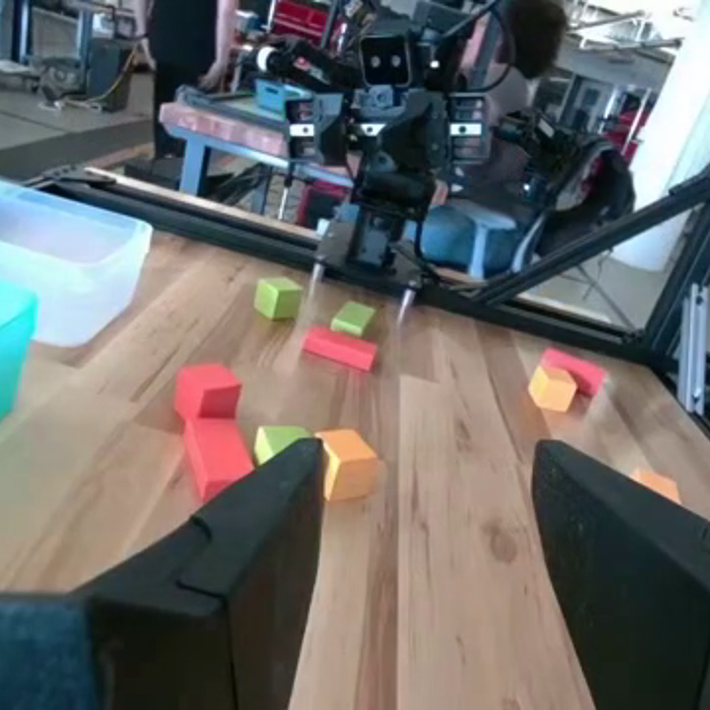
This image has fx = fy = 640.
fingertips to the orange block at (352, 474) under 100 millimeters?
No
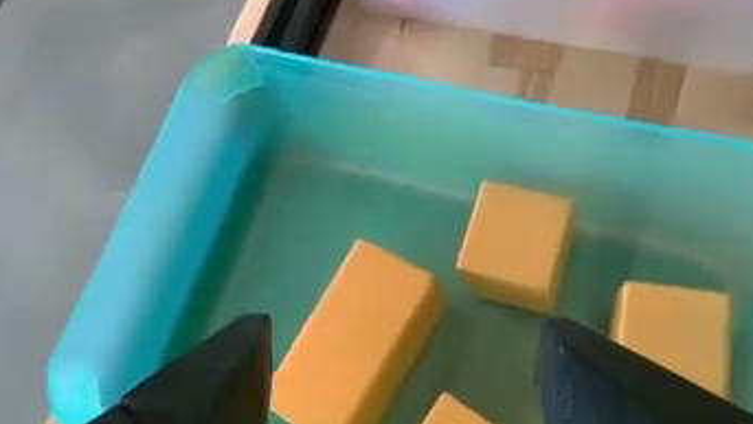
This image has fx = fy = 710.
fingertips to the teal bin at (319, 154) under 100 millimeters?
No
